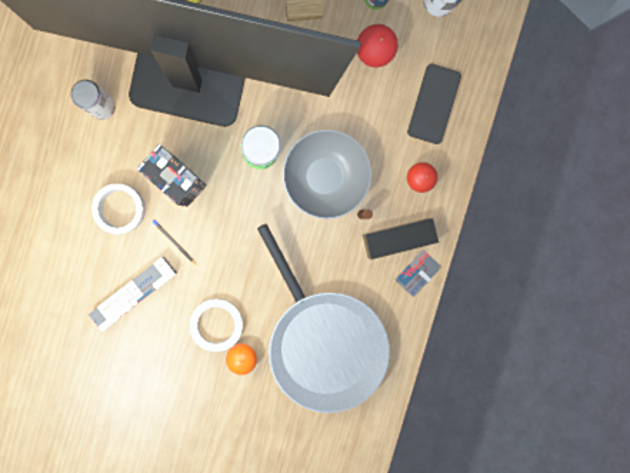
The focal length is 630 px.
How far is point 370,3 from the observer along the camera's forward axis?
127.2cm

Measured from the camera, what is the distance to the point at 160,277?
1.229m

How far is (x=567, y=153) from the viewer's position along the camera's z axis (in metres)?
2.112

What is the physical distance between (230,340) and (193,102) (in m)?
0.482

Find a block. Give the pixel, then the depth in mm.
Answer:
[305,9], 1260 mm

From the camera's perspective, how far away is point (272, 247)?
4.002 ft

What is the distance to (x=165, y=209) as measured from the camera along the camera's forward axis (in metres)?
1.264

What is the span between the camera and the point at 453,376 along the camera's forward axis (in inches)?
82.55

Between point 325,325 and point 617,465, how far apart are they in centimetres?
142.5

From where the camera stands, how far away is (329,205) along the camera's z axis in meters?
1.281

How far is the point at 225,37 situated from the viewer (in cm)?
92.2

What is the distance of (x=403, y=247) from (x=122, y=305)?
0.568m

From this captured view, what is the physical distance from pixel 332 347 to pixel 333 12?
679mm

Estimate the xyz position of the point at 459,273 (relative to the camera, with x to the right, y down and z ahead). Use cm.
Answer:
(46.6, 12.1, 208.9)

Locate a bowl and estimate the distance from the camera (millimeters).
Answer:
(326, 175), 1289 millimeters

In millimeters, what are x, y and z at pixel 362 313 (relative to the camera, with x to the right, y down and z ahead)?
(95, 156, 1289)
